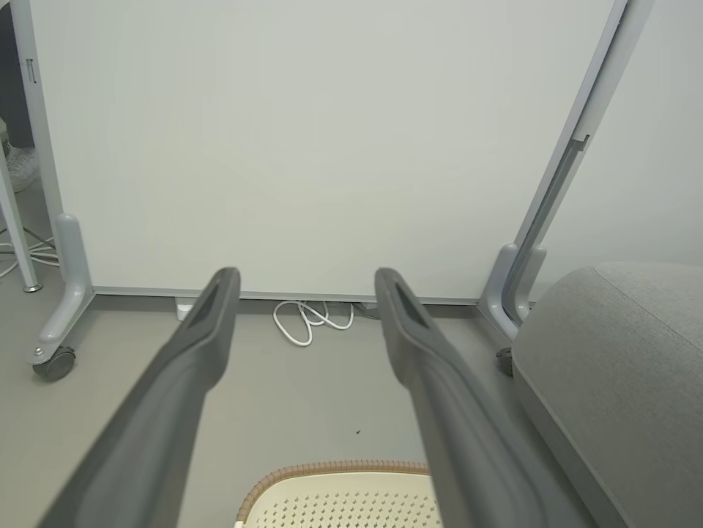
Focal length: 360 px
what is distance of the point at x=455, y=276 to the camera
Answer: Approximately 34.6 in.
Depth of the point at x=471, y=23 from the viewer?
Answer: 23.4 in or so.
Depth to the point at x=352, y=190, please.
Answer: The depth is 28.0 in.
25 in — is the point at x=696, y=487 closer than that to the camera? Yes or no?
Answer: yes
please estimate depth for the point at x=488, y=79
Answer: It's roughly 25.6 in from the lens.
If I drew a straight line from the point at x=570, y=143 to the point at x=641, y=483, how long would it be?
Answer: Around 24.0 in, point to point.
Which is at less depth: the point at x=641, y=483 or the point at x=570, y=143?
Answer: The point at x=641, y=483, it seems.
